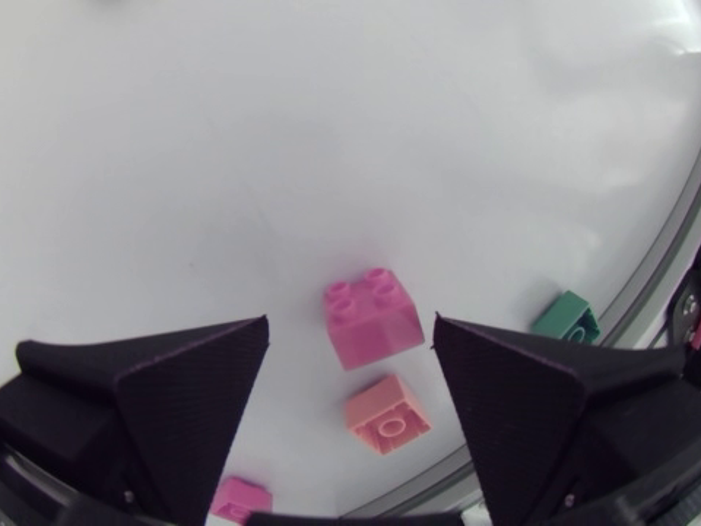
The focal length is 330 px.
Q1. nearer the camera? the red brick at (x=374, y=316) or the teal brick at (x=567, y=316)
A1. Out of the red brick at (x=374, y=316) and the teal brick at (x=567, y=316), closest to the camera is the red brick.

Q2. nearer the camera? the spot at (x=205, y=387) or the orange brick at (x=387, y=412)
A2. Out of the spot at (x=205, y=387) and the orange brick at (x=387, y=412), closest to the camera is the spot at (x=205, y=387).

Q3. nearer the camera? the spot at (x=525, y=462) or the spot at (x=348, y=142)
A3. Out of the spot at (x=525, y=462) and the spot at (x=348, y=142), closest to the camera is the spot at (x=525, y=462).

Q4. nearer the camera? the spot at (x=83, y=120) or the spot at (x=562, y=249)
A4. Out of the spot at (x=83, y=120) and the spot at (x=562, y=249), closest to the camera is the spot at (x=83, y=120).

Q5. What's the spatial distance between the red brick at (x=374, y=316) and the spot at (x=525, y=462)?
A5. Going straight from the red brick at (x=374, y=316) to the spot at (x=525, y=462) covers 6.8 cm.

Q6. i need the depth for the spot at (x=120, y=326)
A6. From the viewpoint of this photo, the spot at (x=120, y=326) is 13.3 cm away.

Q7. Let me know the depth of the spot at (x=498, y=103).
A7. The spot at (x=498, y=103) is at a depth of 12.0 cm.

